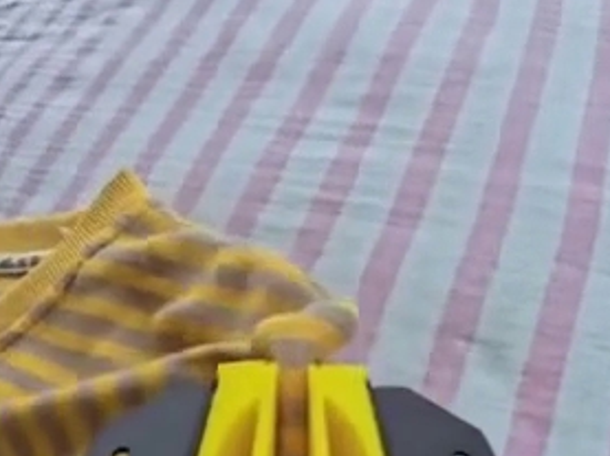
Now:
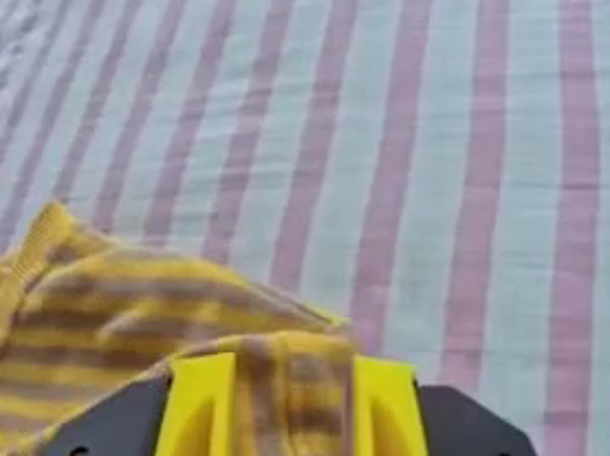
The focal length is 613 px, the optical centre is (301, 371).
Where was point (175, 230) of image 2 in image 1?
[258, 236]
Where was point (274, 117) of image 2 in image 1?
[376, 153]
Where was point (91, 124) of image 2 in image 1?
[181, 113]
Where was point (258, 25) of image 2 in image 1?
[372, 62]
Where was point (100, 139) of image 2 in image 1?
[189, 130]
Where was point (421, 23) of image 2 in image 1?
[532, 100]
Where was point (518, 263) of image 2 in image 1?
[596, 344]
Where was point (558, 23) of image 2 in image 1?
out of view
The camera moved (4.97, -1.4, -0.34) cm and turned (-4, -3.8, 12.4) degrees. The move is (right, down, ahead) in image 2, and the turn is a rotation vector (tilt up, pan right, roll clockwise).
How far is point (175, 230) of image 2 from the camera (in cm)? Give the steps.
In image 1: (258, 236)
Lens distortion: small
With the camera's turn undone = (258, 236) rotated by (4, 3.8, -12.4) degrees = (265, 200)
Shift in x = 265 − 175 = 90 px
Pixels from centre = 265 − 301 = -36 px
Depth = (focal length × move right − pixels from centre × move ahead) / shift = (613 × 4.97 − (-36) × (-0.34)) / 90 = (3046.61 − 12.24) / 90 = 3034.37 / 90 = 33.7 cm
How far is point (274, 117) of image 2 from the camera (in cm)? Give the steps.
In image 1: (376, 153)
Lens distortion: too large to triangulate
Estimated depth ≈ 32.8 cm
